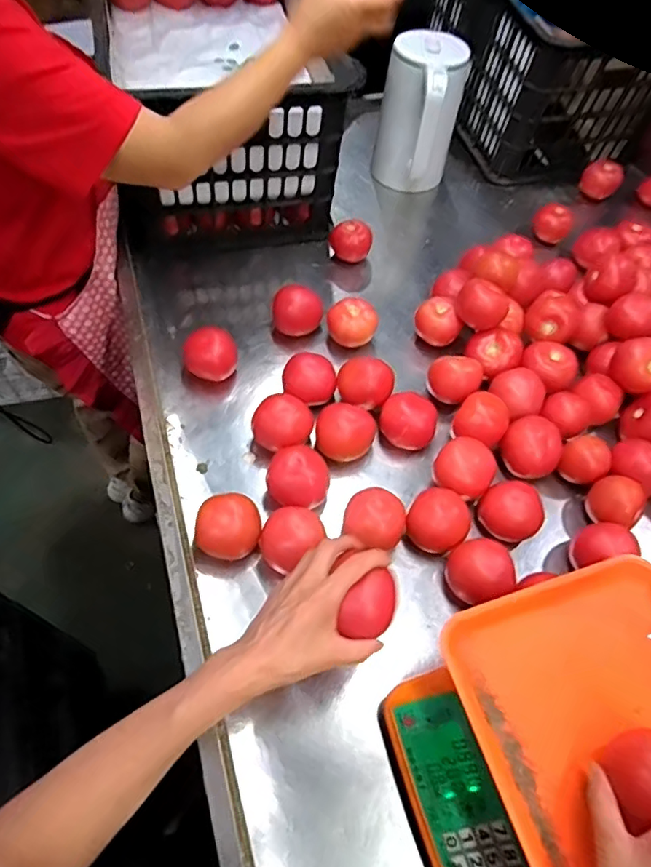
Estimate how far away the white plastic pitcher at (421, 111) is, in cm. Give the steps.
Endpoints: (436, 30), (402, 193)
Real size ≈ 29.6 cm
Size in the image = √((436 − 402)² + (193 − 30)²) = 167 px
Focal length ≈ 530 px
Depth = focal length × real size / size in the image = 530 × 29.6 / 167 = 93.9 cm
